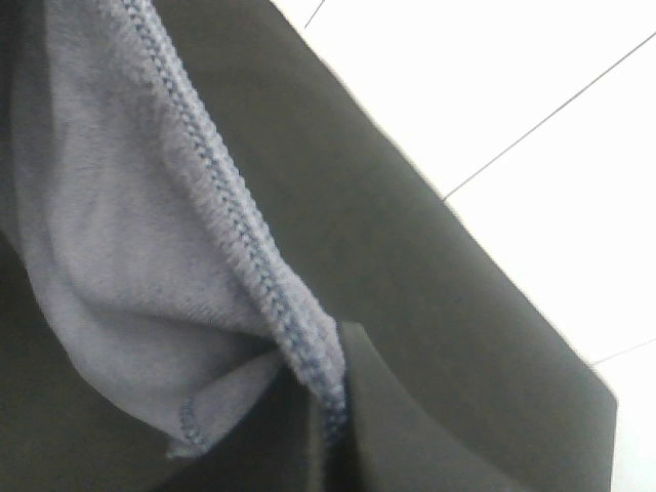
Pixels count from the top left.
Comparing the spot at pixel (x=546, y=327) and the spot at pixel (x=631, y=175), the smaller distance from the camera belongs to the spot at pixel (x=631, y=175).
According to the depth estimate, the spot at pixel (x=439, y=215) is 65.5cm from the camera.
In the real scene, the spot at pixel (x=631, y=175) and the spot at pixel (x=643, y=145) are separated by 3.6cm, point to point.
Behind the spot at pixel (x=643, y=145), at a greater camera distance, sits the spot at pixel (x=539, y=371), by 11.1cm.
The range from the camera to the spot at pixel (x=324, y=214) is 54.9cm.
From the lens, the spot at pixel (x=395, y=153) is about 65.6cm away.
